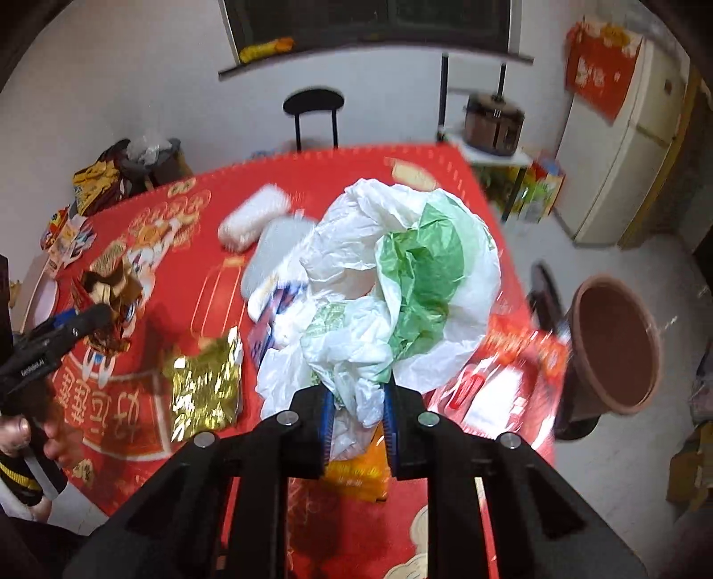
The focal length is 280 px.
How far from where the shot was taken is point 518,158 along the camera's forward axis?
1.016 metres

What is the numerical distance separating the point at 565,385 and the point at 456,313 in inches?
9.04

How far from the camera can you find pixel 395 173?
485 mm

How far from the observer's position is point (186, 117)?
0.963m

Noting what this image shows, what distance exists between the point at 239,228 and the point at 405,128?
1.252 m

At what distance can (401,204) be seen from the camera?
16.2cm

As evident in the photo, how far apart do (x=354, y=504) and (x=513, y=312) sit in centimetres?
29.0

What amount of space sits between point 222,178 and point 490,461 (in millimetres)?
699

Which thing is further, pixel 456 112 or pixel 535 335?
pixel 456 112

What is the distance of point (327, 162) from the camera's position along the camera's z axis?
1.742 feet

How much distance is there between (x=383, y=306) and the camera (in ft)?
0.411

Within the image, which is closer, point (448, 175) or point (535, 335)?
point (535, 335)

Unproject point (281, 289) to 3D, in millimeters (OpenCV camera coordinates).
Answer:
(-83, -8, 302)

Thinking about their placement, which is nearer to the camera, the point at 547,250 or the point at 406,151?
the point at 406,151

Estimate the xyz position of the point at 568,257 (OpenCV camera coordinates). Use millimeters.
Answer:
(1211, -223, 1199)

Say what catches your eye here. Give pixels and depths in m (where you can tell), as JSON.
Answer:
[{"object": "orange packet", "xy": [357, 472], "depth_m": 0.231}, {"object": "grey lid", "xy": [276, 254], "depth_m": 0.369}, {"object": "brown bin", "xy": [615, 343]}, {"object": "black chair", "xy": [313, 100], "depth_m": 0.845}]

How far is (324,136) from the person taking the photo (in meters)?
1.241

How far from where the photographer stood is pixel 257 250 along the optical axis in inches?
14.91
